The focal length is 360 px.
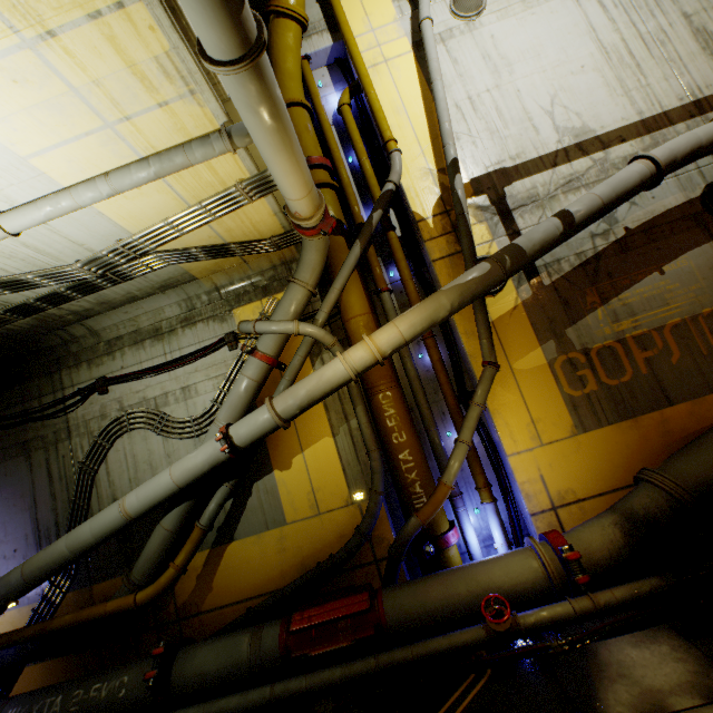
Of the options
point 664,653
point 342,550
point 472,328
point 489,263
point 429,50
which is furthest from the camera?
point 429,50

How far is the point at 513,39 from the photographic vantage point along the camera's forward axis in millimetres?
7930

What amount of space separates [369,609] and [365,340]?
406 cm

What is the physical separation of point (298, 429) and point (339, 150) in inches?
246

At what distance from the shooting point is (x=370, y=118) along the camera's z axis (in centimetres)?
854

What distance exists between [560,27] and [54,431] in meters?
14.1

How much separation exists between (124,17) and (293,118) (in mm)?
5467

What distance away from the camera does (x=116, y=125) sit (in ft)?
12.9

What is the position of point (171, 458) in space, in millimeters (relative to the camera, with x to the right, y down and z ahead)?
(-3780, 2078, 7266)

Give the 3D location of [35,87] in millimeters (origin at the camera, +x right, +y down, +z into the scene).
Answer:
(-3025, -2532, 3355)

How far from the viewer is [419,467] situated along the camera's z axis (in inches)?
255

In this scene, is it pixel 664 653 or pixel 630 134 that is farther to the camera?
pixel 630 134

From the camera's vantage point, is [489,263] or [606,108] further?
[606,108]

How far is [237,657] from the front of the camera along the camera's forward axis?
17.5ft

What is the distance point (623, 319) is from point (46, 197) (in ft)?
30.1

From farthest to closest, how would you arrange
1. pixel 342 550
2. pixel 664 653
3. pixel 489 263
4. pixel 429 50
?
pixel 429 50, pixel 342 550, pixel 489 263, pixel 664 653

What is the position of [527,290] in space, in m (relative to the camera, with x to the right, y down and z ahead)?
(3.35, -1.30, 6.98)

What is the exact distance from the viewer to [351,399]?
22.4 feet

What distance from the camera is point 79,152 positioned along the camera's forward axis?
4074 millimetres

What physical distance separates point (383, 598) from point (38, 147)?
725 cm

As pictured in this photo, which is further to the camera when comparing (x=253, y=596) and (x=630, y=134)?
(x=630, y=134)

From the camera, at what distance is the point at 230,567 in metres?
6.77

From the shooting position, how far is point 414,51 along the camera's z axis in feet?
26.8
